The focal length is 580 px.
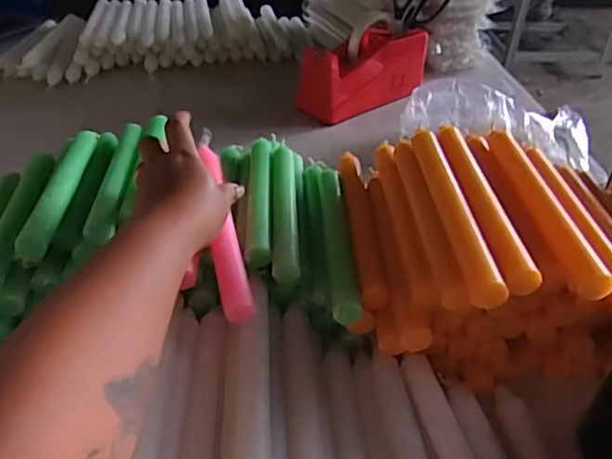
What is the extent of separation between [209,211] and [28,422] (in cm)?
22.0

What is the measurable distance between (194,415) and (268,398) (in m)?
0.05

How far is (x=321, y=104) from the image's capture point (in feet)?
2.71

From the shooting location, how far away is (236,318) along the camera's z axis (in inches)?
16.96

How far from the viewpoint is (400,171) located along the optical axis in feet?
1.73

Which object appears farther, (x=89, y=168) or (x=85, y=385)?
(x=89, y=168)

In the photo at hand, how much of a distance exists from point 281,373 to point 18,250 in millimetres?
227

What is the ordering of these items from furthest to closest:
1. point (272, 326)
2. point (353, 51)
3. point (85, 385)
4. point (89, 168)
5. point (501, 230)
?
point (353, 51) → point (89, 168) → point (272, 326) → point (501, 230) → point (85, 385)

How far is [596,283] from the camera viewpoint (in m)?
0.38

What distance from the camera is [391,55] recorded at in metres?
0.88

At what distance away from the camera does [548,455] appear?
0.41 m

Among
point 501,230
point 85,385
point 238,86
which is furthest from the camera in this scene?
point 238,86

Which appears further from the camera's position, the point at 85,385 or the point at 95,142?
the point at 95,142

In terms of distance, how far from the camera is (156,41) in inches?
37.74

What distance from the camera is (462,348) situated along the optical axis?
0.46m

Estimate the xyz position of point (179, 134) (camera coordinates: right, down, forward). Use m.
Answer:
(-0.098, -0.074, 0.452)

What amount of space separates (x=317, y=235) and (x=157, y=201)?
0.17 m

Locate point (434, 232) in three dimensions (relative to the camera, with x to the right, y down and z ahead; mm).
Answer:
(98, 2, 443)

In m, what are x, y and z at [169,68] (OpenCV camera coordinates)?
(-0.226, -0.268, 0.968)

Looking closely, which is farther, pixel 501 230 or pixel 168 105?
pixel 168 105

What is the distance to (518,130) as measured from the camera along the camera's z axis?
0.71 m

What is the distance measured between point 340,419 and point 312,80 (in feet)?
1.75

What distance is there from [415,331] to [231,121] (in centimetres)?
56.0
